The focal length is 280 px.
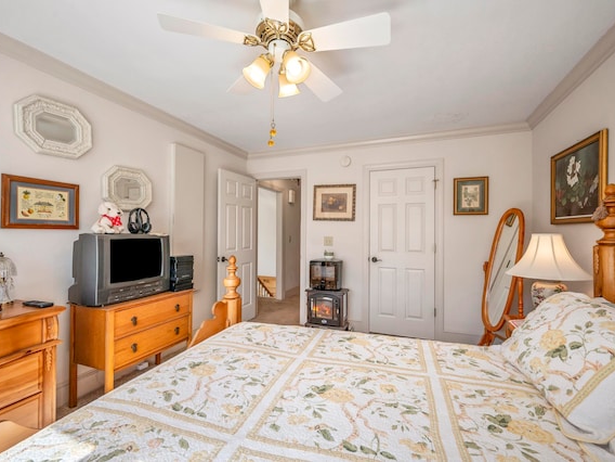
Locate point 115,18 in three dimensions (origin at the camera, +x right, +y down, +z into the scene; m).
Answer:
(-1.05, -1.15, 1.57)

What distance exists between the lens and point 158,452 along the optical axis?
716mm

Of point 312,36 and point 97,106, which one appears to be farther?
point 97,106

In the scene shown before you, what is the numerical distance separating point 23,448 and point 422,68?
2.59 metres

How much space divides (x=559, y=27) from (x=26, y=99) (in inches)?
129

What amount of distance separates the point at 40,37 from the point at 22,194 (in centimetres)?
97

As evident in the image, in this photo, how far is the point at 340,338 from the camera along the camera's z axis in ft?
5.12

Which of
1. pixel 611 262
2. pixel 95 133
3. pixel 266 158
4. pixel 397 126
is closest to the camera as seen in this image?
pixel 611 262

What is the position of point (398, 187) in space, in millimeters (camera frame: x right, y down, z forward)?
(1125, -535, 3452)

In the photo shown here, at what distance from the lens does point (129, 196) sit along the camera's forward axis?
255 cm

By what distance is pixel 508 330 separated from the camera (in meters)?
2.07

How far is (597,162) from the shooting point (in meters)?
1.80

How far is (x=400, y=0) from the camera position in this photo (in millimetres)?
1402

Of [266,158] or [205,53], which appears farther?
[266,158]

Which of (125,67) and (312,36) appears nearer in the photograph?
(312,36)

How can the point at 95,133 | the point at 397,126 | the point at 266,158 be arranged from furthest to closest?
the point at 266,158, the point at 397,126, the point at 95,133

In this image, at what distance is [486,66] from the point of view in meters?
1.95

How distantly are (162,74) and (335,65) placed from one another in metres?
1.27

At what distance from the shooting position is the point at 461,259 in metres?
3.17

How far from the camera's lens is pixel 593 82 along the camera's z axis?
1.84 meters

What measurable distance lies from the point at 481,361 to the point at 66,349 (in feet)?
8.85

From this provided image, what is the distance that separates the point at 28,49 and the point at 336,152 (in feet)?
9.43

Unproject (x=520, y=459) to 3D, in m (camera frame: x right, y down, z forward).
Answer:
(0.52, 0.56, 0.68)
